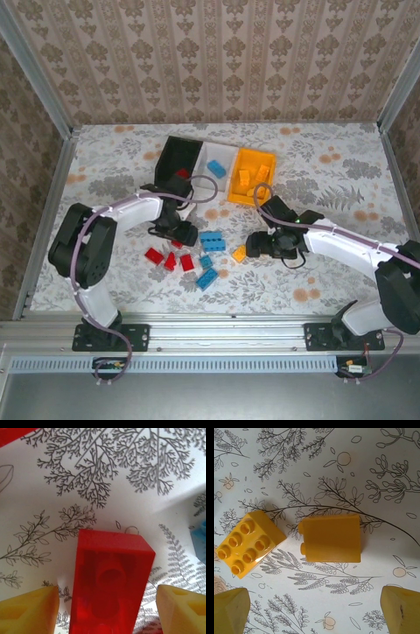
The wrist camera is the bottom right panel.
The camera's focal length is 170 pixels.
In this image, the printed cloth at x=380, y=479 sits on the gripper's right.
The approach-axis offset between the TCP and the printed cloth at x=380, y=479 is 44 mm.
